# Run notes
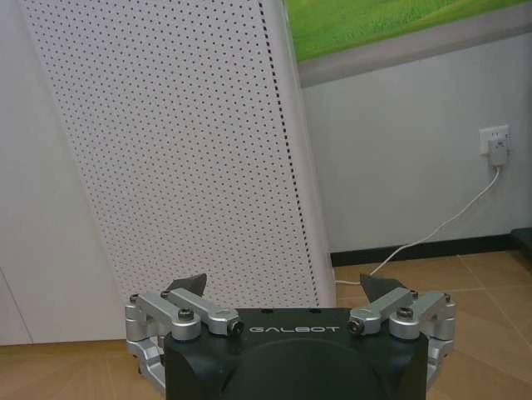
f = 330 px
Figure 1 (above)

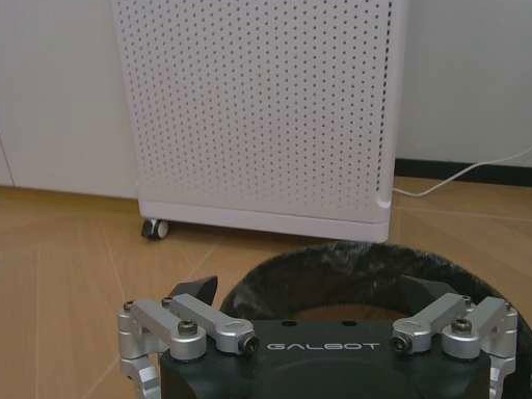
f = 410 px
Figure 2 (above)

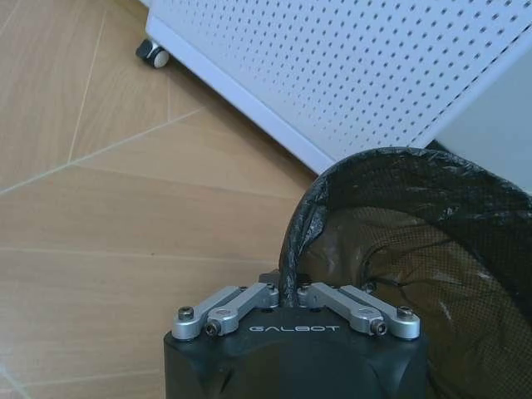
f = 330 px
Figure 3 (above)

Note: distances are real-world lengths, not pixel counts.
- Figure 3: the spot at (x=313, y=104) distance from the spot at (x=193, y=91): 28.7 cm
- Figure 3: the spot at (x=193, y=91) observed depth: 69.4 cm
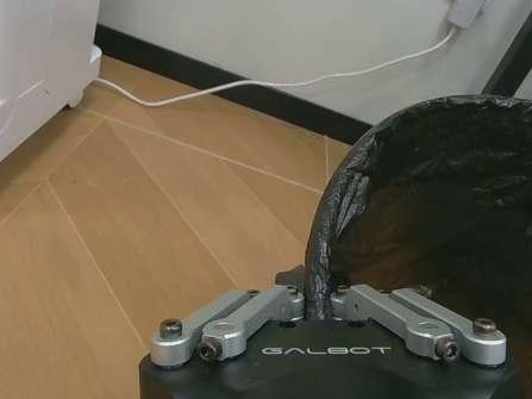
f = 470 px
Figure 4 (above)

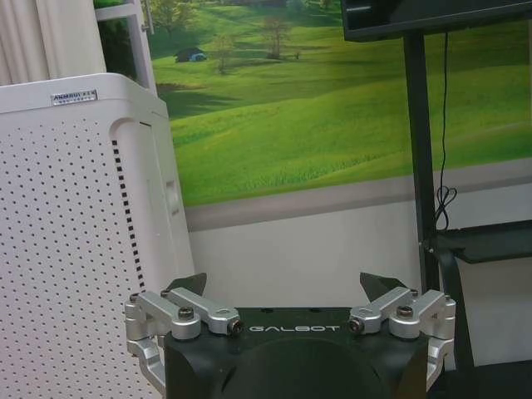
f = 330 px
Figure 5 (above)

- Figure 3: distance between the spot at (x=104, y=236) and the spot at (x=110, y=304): 9.2 cm
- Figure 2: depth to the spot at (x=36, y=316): 74.2 cm
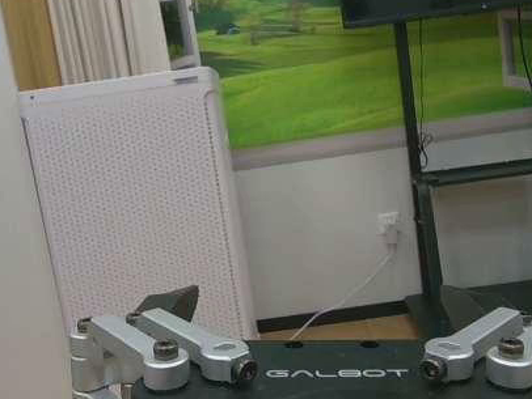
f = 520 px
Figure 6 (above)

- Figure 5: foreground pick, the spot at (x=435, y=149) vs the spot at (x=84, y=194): The spot at (x=84, y=194)
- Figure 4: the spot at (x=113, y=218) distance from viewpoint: 60.9 cm
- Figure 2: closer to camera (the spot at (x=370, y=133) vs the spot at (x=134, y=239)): The spot at (x=370, y=133)
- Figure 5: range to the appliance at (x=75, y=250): 52.6 cm
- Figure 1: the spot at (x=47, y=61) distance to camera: 72.2 cm
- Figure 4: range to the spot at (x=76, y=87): 69.2 cm
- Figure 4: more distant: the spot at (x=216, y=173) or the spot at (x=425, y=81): The spot at (x=425, y=81)
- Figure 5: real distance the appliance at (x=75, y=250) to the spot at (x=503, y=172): 121.2 cm
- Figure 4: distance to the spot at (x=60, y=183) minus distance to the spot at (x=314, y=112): -35.7 cm
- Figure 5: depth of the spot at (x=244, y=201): 106.3 cm
